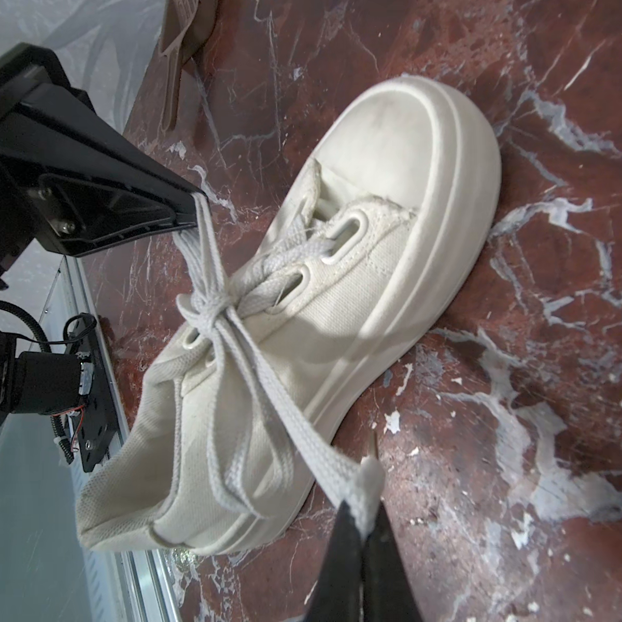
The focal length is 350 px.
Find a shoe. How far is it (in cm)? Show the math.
Pixel: (292, 333)
Endpoints: (205, 554), (392, 79)
Size in pixels = sqrt((392 - 205)^2 + (554 - 79)^2) = 510 px
Physical size: about 21.6 cm
Depth = focal length * physical size / size in pixels = 350 * 21.6 / 510 = 14.8 cm
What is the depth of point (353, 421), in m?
0.186
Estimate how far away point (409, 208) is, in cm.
13.3
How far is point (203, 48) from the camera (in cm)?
38.6
